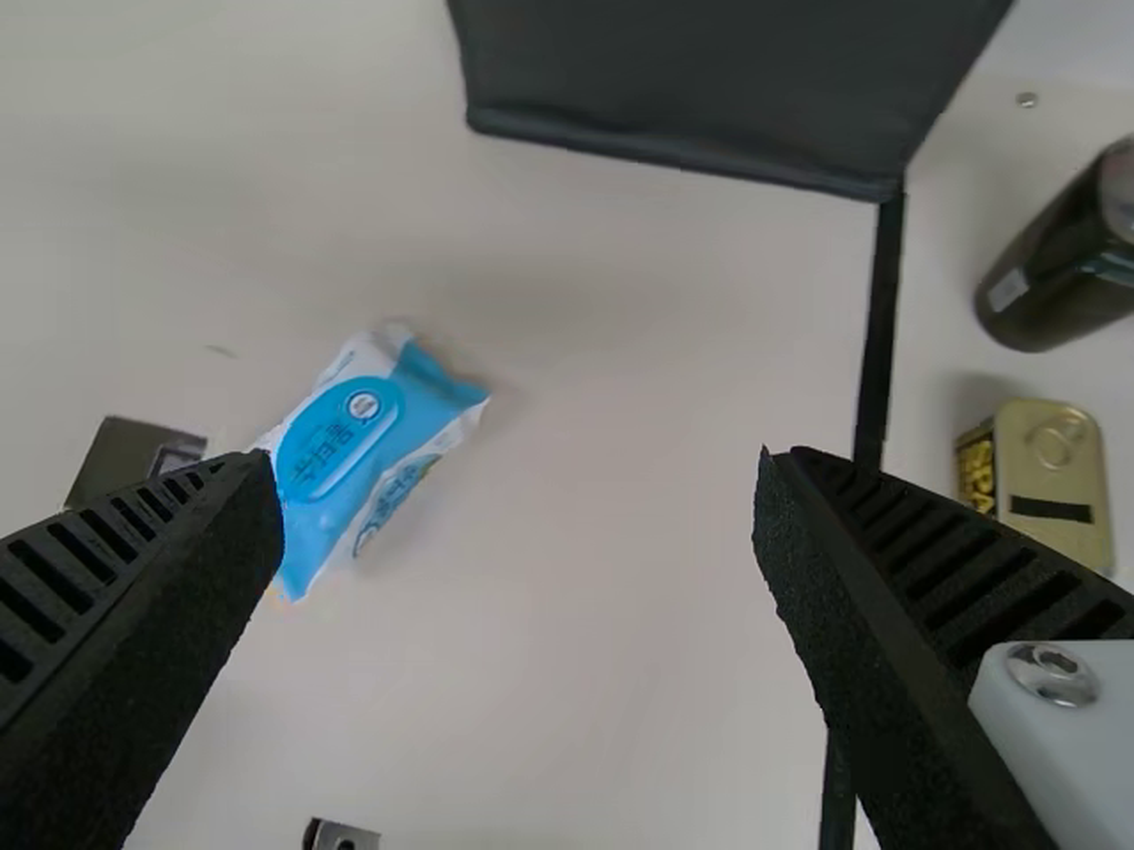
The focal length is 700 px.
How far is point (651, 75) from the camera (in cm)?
41.1
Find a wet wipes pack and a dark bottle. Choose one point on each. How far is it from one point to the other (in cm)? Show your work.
Wet wipes pack: pixel (380, 417), depth ≈ 37.2 cm
Dark bottle: pixel (1060, 282), depth ≈ 36.5 cm
Offset in the image plane ≈ 36.9 cm
Depth offset = 37.2 − 36.5 = 0.7 cm
Distance = √(offset in the image plane² + depth offset²) = √(36.9² + 0.7²) = 36.9 cm
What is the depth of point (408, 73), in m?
0.51
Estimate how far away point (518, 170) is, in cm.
48.0
